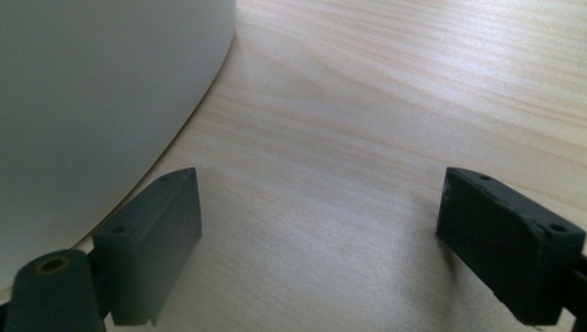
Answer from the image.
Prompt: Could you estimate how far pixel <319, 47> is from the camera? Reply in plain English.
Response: The z-distance from the camera to pixel <319, 47> is 7.0 inches.

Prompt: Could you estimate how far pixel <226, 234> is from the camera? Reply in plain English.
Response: The z-distance from the camera to pixel <226, 234> is 5.1 inches.

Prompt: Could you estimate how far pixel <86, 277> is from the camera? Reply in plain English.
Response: The z-distance from the camera to pixel <86, 277> is 2.2 inches.

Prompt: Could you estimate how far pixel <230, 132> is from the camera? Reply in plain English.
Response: The z-distance from the camera to pixel <230, 132> is 6.1 inches.

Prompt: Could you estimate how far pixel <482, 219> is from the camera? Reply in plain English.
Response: The z-distance from the camera to pixel <482, 219> is 3.2 inches.

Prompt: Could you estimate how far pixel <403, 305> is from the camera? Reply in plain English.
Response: The z-distance from the camera to pixel <403, 305> is 4.5 inches.

